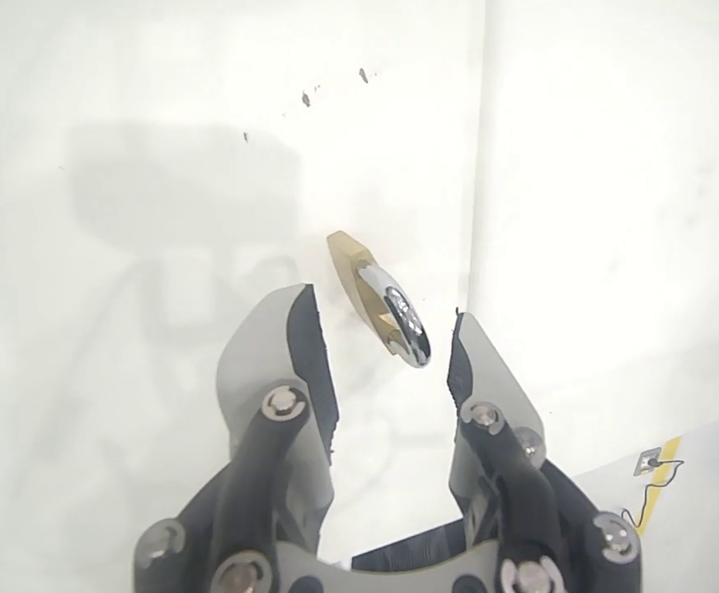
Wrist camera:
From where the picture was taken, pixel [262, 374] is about 0.091 meters away.
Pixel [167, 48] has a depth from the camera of 0.131 meters.
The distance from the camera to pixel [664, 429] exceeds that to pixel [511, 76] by 0.139 meters.
